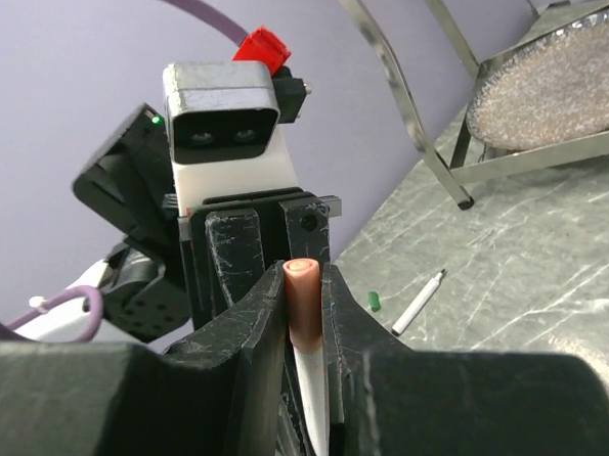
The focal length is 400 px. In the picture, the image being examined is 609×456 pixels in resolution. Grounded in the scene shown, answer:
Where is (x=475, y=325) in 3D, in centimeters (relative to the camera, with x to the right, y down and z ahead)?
(20.1, 11.5, 46.5)

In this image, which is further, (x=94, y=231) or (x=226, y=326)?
(x=94, y=231)

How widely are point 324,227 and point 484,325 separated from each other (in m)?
0.359

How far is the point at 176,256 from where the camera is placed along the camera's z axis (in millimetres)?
278

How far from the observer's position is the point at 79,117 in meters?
0.542

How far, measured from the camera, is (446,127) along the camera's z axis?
758 millimetres

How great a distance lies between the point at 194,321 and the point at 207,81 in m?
0.116

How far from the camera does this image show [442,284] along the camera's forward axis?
53.1 cm

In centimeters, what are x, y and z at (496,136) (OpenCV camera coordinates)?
(26.2, -12.5, 53.5)

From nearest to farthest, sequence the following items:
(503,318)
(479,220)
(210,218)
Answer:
1. (210,218)
2. (503,318)
3. (479,220)

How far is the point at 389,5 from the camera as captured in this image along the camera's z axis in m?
0.645

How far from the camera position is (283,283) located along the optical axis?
12.6 centimetres

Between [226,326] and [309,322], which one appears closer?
[226,326]

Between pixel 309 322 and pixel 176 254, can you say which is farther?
pixel 176 254

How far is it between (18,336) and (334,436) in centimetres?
36.2

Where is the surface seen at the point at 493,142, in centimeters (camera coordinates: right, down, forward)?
(25.1, -11.3, 52.1)

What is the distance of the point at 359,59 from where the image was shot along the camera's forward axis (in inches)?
25.87

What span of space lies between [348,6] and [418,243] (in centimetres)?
34.1

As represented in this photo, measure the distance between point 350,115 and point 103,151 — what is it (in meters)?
0.520

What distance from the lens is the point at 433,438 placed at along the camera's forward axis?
0.029 m

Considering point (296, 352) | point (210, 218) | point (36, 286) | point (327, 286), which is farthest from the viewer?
point (36, 286)

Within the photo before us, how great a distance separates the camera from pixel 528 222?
48.9 centimetres

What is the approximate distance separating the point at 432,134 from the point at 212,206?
66.1 centimetres
